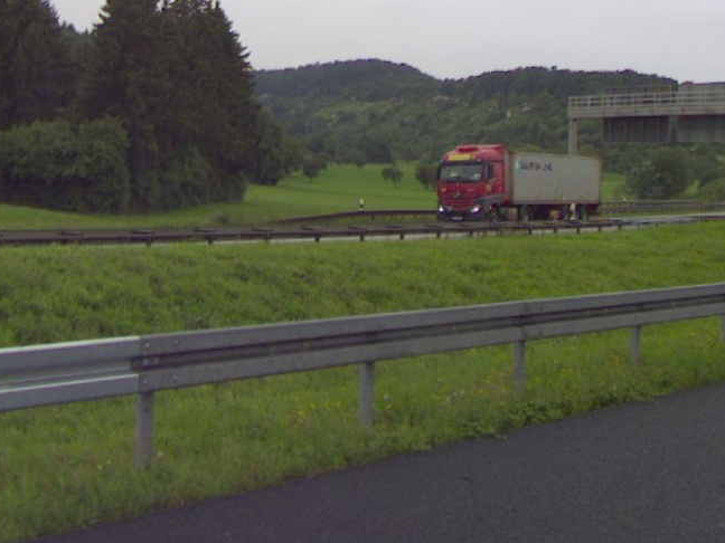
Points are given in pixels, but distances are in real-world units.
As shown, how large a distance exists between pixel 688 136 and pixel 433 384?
80.8 metres

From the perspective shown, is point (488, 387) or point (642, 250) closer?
point (488, 387)

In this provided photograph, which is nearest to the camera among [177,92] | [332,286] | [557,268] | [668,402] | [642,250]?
[668,402]

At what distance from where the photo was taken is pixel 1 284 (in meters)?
10.1

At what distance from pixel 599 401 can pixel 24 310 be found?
16.1ft

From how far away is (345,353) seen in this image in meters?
7.39

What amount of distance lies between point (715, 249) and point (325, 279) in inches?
538

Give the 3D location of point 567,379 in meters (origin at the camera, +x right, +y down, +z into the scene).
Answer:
(1.57, 0.82, 9.63)

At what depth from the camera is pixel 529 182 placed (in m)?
59.9

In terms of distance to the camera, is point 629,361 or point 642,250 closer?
point 629,361

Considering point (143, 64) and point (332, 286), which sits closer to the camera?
point (332, 286)

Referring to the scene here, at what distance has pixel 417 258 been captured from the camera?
54.9 ft

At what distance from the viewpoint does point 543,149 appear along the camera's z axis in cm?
6126

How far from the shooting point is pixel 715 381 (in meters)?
10.9

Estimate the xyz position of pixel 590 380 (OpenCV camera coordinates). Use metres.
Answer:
(1.73, 0.82, 9.62)

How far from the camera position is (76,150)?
70958mm

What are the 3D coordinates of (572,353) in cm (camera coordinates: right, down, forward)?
(182, 70, 1093)

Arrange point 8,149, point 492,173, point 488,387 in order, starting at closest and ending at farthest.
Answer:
point 488,387
point 492,173
point 8,149

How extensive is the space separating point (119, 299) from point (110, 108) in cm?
6448

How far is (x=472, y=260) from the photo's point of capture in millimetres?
17430

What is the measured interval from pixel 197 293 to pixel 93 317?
5.76 feet

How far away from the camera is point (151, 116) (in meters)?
74.8

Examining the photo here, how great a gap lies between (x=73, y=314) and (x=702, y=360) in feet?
18.9
